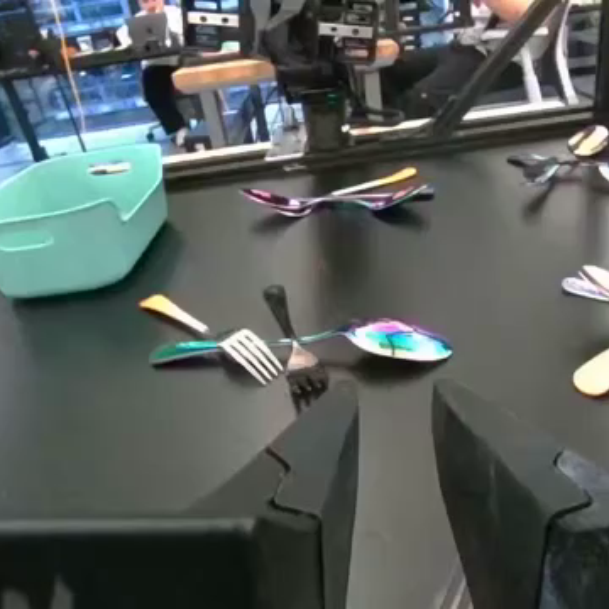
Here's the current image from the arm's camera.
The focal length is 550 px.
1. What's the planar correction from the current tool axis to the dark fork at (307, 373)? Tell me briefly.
Go 3.3 centimetres to the left and 9.6 centimetres down.
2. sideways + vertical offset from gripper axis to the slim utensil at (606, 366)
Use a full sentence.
Move the gripper 13.3 centimetres to the right and 7.6 centimetres down.
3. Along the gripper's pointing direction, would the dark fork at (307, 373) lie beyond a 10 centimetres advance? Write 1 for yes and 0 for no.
1
